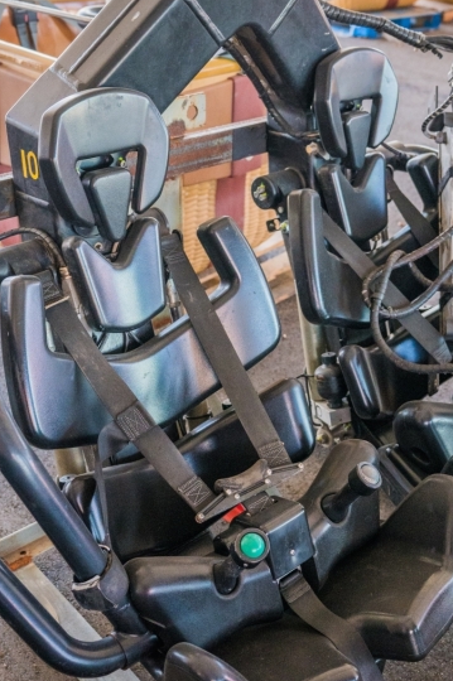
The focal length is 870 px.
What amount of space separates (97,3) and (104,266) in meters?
3.28

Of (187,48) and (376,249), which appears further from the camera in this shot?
(376,249)

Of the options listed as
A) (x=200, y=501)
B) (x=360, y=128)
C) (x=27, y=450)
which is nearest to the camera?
(x=27, y=450)

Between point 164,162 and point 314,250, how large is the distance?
1.53ft

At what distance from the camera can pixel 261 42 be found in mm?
1728

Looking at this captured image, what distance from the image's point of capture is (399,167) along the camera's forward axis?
2.12m

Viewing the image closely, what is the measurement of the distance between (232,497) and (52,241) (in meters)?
0.50

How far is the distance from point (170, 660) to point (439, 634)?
432 millimetres

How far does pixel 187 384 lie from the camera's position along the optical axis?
4.86 ft

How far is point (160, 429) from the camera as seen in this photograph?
4.67 ft

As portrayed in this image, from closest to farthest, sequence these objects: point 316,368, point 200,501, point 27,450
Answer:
point 27,450 → point 200,501 → point 316,368

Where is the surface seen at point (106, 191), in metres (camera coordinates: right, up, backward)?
(-0.19, 0.24, -1.37)

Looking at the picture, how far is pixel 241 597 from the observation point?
4.43ft

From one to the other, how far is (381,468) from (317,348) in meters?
0.42

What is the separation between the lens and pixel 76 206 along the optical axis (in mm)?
1355

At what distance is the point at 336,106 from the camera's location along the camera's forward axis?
1821mm

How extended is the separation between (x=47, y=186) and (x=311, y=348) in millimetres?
1042

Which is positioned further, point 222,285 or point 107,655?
point 222,285

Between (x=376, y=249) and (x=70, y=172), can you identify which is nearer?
(x=70, y=172)

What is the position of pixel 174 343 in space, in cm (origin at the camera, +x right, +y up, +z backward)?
(-9, 0, -146)

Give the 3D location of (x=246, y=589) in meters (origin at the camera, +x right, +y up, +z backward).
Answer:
(0.03, -0.38, -1.36)

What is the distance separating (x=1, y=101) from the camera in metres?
3.03

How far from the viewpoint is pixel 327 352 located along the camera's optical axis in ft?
6.90
